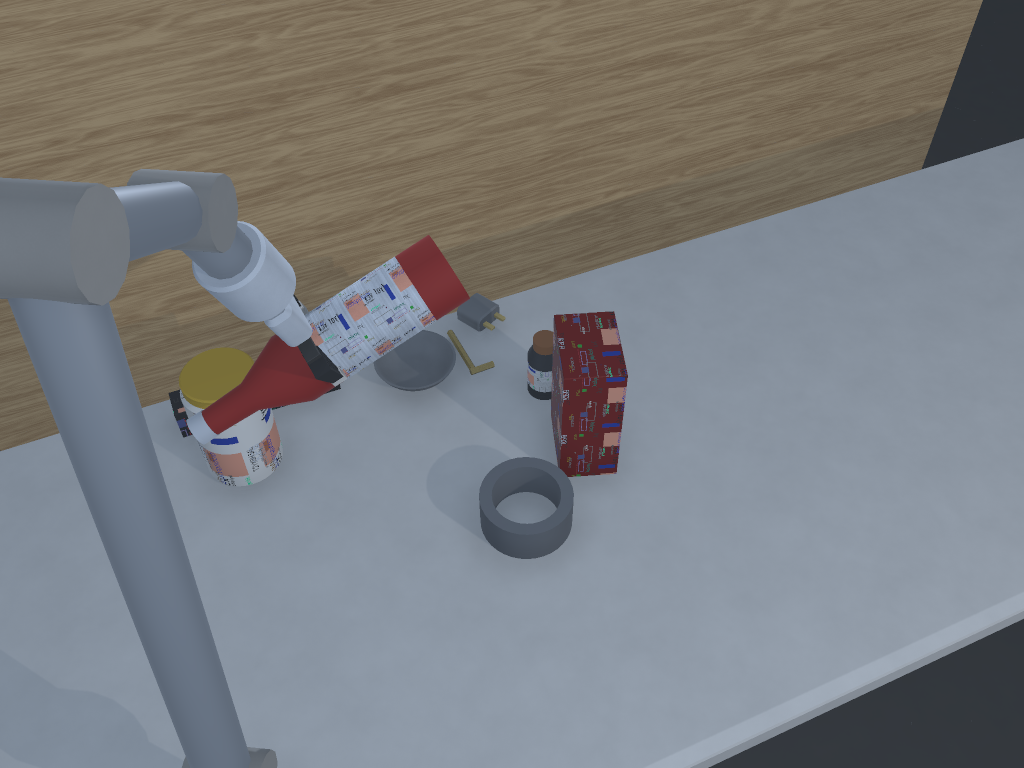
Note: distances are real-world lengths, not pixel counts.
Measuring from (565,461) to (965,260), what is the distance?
27.51 inches

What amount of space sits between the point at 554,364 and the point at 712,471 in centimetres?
22.8

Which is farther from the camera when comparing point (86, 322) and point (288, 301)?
point (288, 301)

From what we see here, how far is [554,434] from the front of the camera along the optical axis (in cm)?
116.9

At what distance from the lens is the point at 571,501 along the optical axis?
3.475 ft

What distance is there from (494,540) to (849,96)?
4.134ft

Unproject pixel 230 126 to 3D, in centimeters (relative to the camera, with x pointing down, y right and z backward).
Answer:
(-36.5, -39.9, -138.1)

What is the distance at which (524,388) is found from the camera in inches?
48.60

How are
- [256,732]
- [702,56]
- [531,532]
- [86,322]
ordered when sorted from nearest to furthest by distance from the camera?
[86,322], [256,732], [531,532], [702,56]

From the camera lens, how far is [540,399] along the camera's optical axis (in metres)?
1.22

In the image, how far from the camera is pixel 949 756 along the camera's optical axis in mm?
1795

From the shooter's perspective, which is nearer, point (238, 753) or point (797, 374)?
point (238, 753)

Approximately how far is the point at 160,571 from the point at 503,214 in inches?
47.30

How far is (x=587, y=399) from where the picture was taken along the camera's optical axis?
3.409ft

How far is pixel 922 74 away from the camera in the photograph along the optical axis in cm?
190.0

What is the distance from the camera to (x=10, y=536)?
43.02 inches

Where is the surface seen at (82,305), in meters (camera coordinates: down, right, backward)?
(-0.038, -0.209, -0.474)
